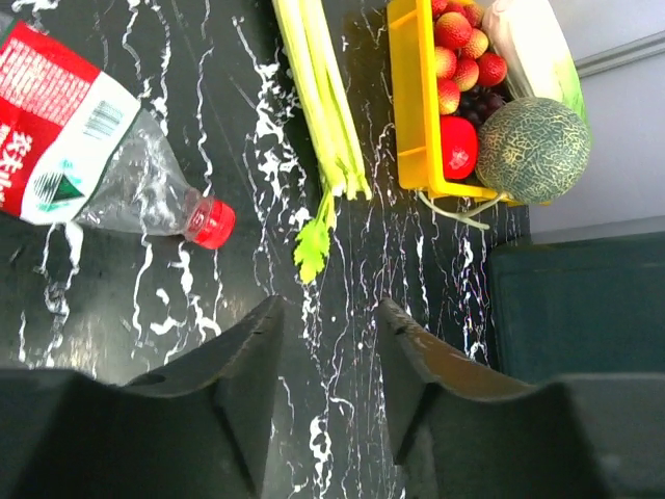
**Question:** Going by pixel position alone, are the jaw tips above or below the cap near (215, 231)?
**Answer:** below

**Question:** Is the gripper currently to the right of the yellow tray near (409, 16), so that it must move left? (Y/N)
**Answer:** N

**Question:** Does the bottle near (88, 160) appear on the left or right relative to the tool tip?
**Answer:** left

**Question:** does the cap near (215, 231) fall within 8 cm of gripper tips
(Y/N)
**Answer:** N

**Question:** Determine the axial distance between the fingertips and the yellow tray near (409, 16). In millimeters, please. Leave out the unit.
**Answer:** 401

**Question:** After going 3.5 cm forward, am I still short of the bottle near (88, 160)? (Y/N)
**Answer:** Y

